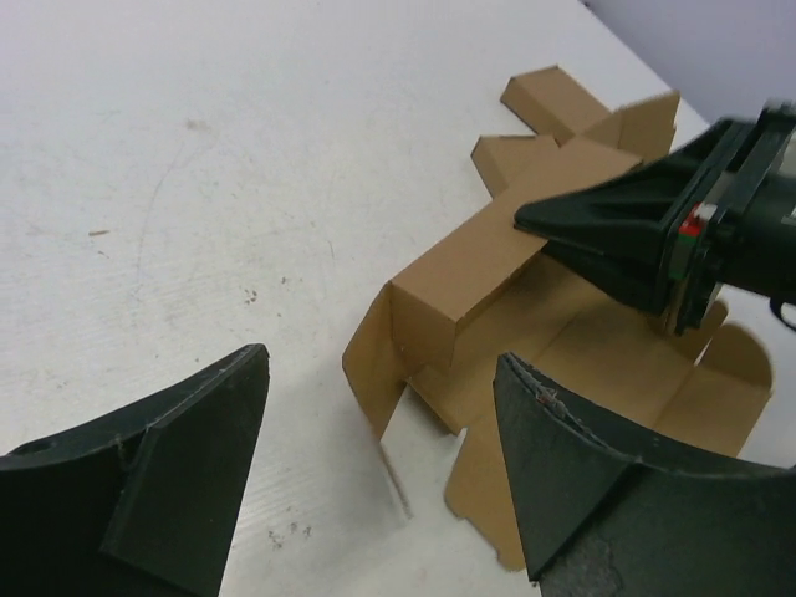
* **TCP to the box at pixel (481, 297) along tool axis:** 7 cm
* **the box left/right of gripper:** Right
